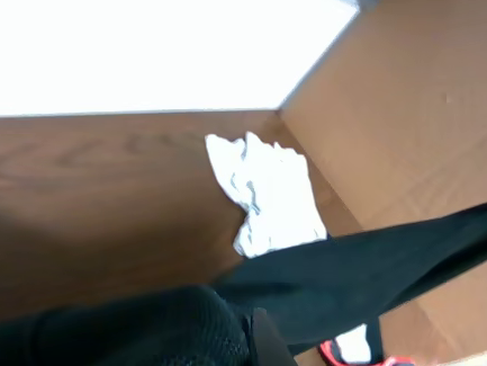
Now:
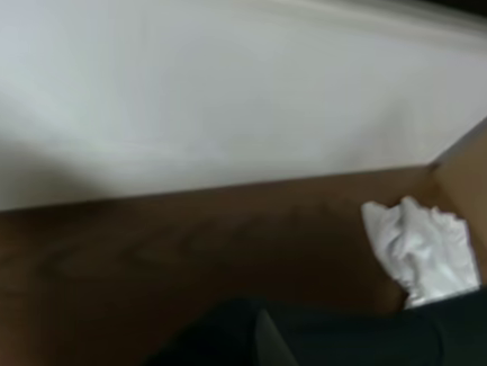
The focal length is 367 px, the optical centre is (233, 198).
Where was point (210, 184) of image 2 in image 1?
[30, 109]
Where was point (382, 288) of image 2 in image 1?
[224, 211]
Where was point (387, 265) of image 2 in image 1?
[230, 189]
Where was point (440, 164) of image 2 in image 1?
[284, 108]
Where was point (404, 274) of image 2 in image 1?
[244, 197]
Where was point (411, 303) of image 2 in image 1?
[248, 220]
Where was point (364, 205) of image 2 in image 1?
[209, 136]
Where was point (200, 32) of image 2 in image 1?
out of view
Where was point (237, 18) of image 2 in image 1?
out of view
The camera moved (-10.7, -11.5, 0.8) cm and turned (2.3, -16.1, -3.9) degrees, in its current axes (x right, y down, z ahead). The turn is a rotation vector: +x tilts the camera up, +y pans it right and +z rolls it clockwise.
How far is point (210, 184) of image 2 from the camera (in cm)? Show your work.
In image 1: (30, 109)
Lens distortion: small
Corrected for the turn = (30, 109) rotated by (-2.3, 16.1, 3.9) degrees = (155, 124)
Shift in y = 124 − 184 = -60 px
Pixels from centre = 124 − 198 = -74 px
Depth = (focal length × move down − pixels from centre × move ahead) ÷ shift = (367 × (-11.5) − (-74) × 0.8) ÷ (-60) = (-4220.5 − (-59.2)) ÷ (-60) = -4161.3 ÷ (-60) = 69.4 cm
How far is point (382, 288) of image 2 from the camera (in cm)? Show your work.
In image 1: (224, 211)
Lens distortion: small
Corrected for the turn = (224, 211) rotated by (-2.3, 16.1, 3.9) degrees = (328, 229)
Shift in y = 229 − 288 = -59 px
Pixels from centre = 229 − 198 = 31 px
Depth = (focal length × move down − pixels from centre × move ahead) ÷ shift = (367 × (-11.5) − 31 × 0.8) ÷ (-59) = (-4220.5 − 24.8) ÷ (-59) = -4245.3 ÷ (-59) = 72.0 cm
